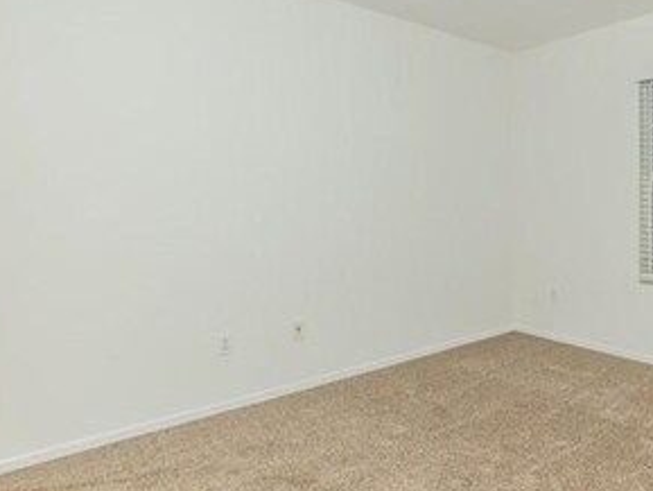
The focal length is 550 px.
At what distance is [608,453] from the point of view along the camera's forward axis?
7.80 ft

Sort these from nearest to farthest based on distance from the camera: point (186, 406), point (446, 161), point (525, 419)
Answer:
point (525, 419) → point (186, 406) → point (446, 161)

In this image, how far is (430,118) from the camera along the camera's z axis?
163 inches

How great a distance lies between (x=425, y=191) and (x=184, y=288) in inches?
71.5

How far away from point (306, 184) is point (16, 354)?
64.2 inches

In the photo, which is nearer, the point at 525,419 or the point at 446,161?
the point at 525,419

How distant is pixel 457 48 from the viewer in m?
4.23

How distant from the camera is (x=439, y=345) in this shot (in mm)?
4312

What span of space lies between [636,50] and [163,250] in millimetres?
3341

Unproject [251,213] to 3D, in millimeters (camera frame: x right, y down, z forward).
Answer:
(-383, -207, 3510)

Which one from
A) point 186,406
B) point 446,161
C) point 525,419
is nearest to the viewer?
point 525,419

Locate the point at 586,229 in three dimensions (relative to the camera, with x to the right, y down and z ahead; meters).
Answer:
(2.06, -0.12, 3.97)

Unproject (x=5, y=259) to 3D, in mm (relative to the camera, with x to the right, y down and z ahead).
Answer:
(-1348, 32, 2979)

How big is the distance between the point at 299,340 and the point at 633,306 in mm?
2370

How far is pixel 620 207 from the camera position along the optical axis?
3679 millimetres

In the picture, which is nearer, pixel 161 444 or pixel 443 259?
pixel 161 444

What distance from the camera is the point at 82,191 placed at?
3.09m

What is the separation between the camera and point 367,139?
3.87 metres

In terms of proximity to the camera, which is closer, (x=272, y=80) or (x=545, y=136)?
(x=272, y=80)

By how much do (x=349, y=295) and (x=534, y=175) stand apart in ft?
6.31

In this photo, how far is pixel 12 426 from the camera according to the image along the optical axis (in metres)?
3.04

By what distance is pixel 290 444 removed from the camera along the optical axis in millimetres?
2935

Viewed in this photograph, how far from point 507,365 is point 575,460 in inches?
56.0
